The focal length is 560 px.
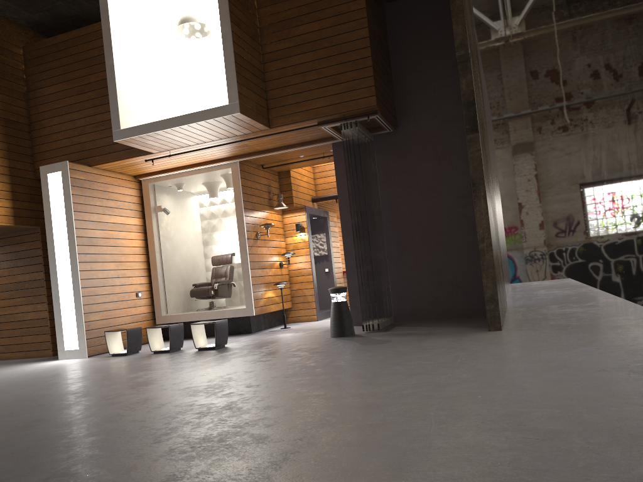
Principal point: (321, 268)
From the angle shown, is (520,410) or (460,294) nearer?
(520,410)

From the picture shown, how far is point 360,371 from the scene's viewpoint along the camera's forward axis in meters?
4.76

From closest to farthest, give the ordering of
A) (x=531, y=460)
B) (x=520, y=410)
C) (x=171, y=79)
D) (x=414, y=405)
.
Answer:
(x=531, y=460)
(x=520, y=410)
(x=414, y=405)
(x=171, y=79)

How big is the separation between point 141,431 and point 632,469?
2.67 metres

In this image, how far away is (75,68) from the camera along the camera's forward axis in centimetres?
918

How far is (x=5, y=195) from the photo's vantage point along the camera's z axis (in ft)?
29.3

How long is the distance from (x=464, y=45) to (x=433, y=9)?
8.82 feet

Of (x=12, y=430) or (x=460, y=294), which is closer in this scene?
(x=12, y=430)

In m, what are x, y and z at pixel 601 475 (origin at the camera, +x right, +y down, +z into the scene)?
(1.02, 0.75, 2.02)

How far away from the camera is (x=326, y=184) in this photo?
1239 cm

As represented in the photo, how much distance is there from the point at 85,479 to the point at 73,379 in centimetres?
401

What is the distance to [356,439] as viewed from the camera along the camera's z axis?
2.80 meters

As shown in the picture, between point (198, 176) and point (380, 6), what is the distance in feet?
13.8

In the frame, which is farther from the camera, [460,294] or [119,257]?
[119,257]

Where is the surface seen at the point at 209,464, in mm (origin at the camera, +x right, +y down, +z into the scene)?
(-532, 930, 2639)

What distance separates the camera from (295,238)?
36.6ft

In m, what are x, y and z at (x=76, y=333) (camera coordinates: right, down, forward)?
(-3.82, 1.01, 8.66)

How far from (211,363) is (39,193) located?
5.40 meters

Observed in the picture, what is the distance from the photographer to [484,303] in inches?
332

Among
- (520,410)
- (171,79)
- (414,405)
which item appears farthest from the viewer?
(171,79)

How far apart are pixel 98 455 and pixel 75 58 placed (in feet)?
26.8

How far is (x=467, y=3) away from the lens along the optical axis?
740cm

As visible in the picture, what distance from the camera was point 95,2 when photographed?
9.16 m
